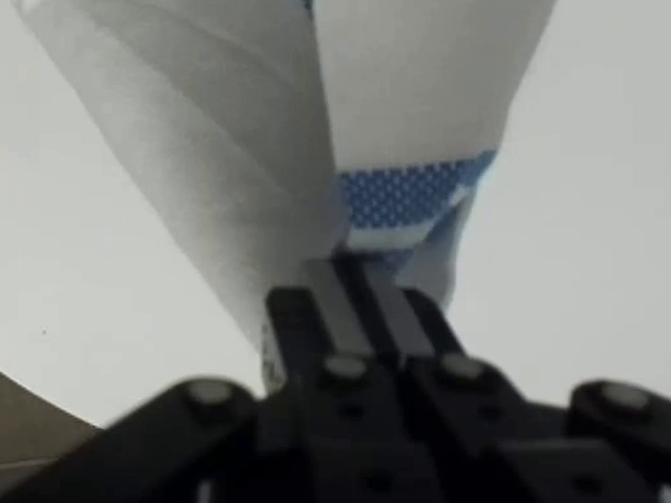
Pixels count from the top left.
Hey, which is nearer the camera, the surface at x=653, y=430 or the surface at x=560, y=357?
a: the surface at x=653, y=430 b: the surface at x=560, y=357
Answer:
a
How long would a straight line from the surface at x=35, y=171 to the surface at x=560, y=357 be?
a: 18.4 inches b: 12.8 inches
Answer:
a
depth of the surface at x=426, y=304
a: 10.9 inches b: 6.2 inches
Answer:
b
